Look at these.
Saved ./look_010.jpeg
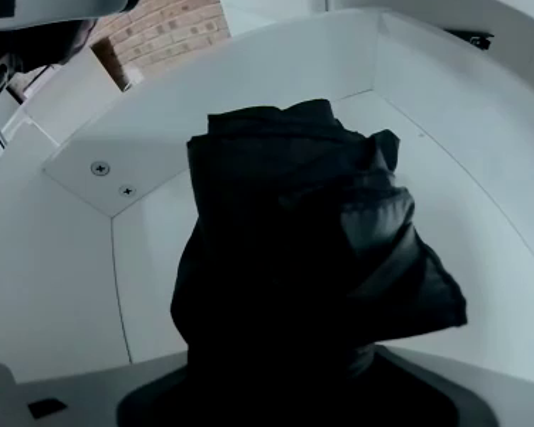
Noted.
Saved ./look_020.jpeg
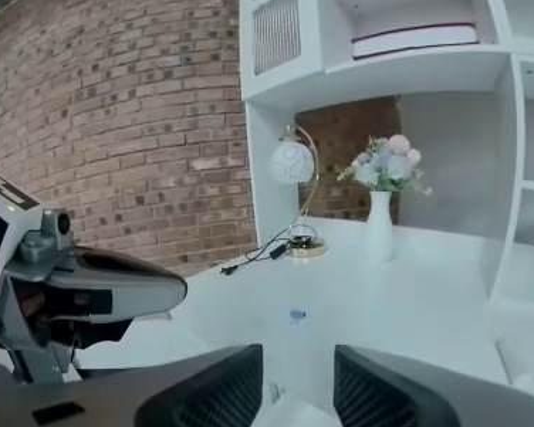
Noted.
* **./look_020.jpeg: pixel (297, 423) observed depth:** 9.9 inches.
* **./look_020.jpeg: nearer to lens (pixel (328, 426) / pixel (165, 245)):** Pixel (328, 426).
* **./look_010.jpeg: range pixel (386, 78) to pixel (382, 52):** 1.0 inches.
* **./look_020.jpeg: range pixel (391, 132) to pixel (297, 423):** 48.9 inches.
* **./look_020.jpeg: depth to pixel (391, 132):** 39.4 inches.
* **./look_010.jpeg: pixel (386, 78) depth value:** 6.4 inches.
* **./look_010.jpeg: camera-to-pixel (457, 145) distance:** 4.8 inches.
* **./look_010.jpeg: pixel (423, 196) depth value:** 4.9 inches.
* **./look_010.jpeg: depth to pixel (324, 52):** 5.9 inches.
